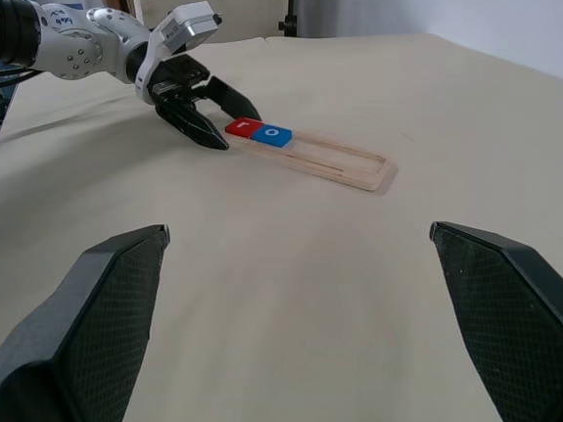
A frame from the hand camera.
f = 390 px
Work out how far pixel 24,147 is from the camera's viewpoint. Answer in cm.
39.2 cm from the camera.

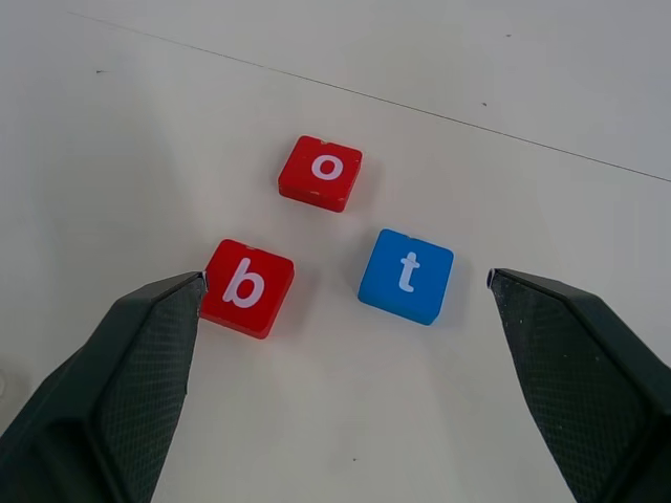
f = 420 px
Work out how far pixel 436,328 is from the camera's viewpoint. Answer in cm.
15.6 cm from the camera.

